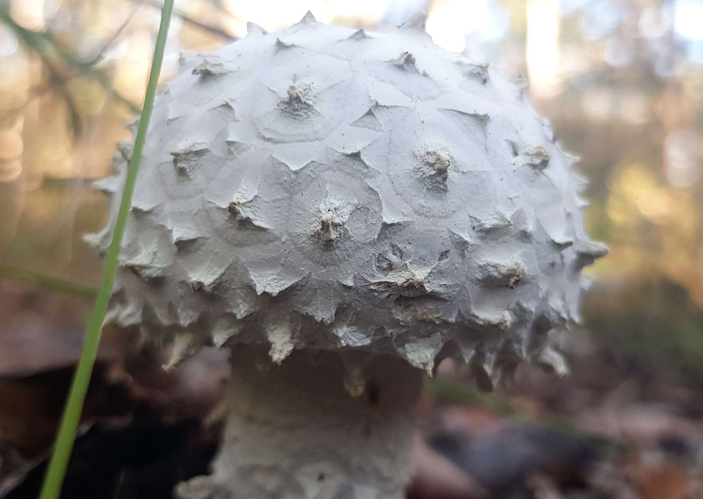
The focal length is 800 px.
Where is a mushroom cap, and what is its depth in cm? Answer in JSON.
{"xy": [350, 204], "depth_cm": 13.4}
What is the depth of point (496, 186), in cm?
14.2
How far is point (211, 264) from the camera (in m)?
0.14
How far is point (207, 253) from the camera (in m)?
0.14
